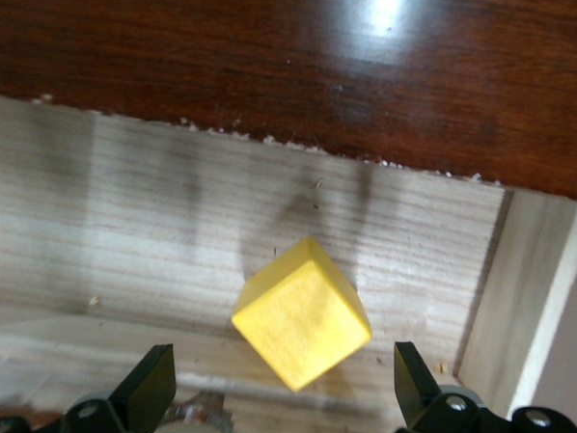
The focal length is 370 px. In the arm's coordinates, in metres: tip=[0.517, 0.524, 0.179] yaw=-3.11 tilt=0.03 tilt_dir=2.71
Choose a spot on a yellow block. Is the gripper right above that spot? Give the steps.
Yellow block: at (302, 311)
Where the gripper would land: (285, 341)
Error right in the picture ≈ 0.008 m
Error up in the picture ≈ 0.014 m
Picture right, in the arm's axes = (cos(yaw), sin(yaw)) = (cos(-3.11), sin(-3.11)) = (-1.000, -0.032)
Picture up, in the arm's axes = (-sin(yaw), cos(yaw)) = (0.032, -1.000)
Move = error right * picture right + error up * picture up = 0.008 * (-1.000, -0.032) + 0.014 * (0.032, -1.000) = (-0.008, -0.014) m
Goal = tip + move = (0.517, 0.524) + (-0.008, -0.014) = (0.509, 0.510) m
Length of the move = sqrt((-0.008)^2 + (-0.014)^2) = 0.016 m
Lined up (within 0.02 m)? 0.016 < 0.02, so yes
